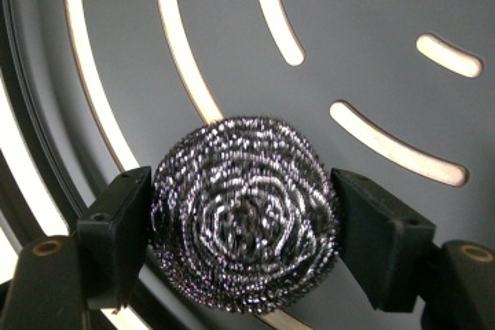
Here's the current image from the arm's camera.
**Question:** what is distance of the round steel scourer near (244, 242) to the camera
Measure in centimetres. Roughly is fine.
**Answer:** 7

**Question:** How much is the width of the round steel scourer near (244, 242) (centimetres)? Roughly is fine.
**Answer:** 5

